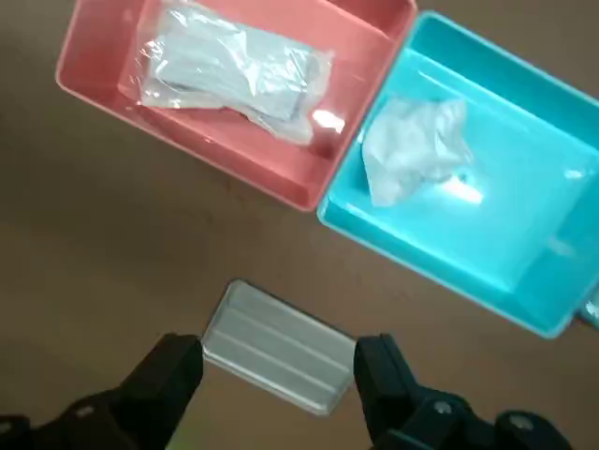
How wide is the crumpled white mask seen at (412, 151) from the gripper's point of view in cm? 12.0
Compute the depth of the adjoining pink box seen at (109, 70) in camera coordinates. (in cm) 43.4
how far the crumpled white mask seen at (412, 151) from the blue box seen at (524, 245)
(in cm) 20.9
